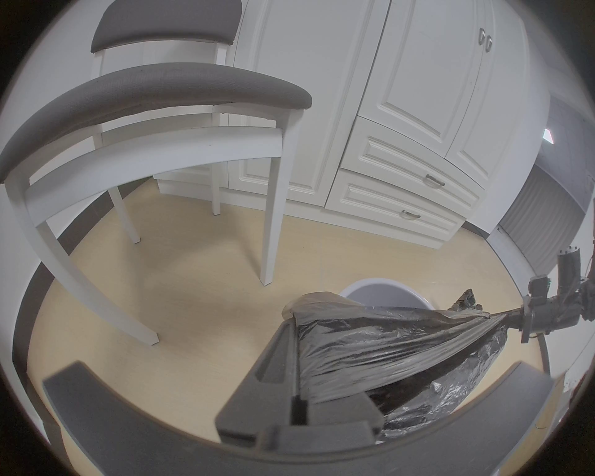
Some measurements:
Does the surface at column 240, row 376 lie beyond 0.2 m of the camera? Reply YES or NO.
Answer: YES
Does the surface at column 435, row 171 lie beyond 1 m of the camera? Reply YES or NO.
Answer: NO
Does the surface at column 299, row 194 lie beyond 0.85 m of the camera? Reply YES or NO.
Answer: NO
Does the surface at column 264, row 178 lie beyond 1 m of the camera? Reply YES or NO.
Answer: NO
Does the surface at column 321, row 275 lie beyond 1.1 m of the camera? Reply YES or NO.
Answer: NO
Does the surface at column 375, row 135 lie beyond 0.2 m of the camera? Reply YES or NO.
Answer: YES
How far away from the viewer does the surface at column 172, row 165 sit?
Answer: 0.124 m
